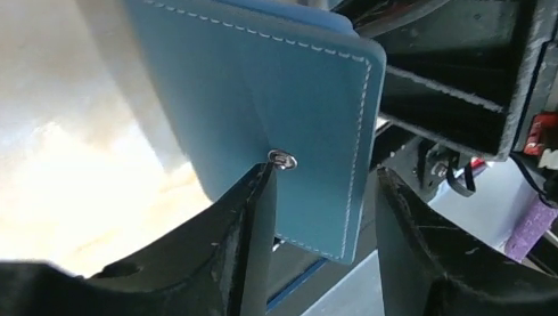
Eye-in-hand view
Depth comparison between the teal card holder at (253, 94) and the surface at (7, 171): which is farther?
Answer:
The surface at (7, 171) sits farther back.
closer one? the surface at (244, 286) / the surface at (76, 37)
Answer:
The surface at (244, 286) is nearer.
distance camera the surface at (82, 2)
(in millimeters)
Answer:
That's 139 mm.
Give me the depth of the surface at (491, 35). (in millimeters)
Answer:
It's 137 mm away.
If I'm looking through this camera, how far away is the surface at (438, 253), in millimeters?
Answer:
82 mm.
Guess how far the surface at (384, 9) is from the lens. (in millimeters)
Answer:
Maybe 147 mm.
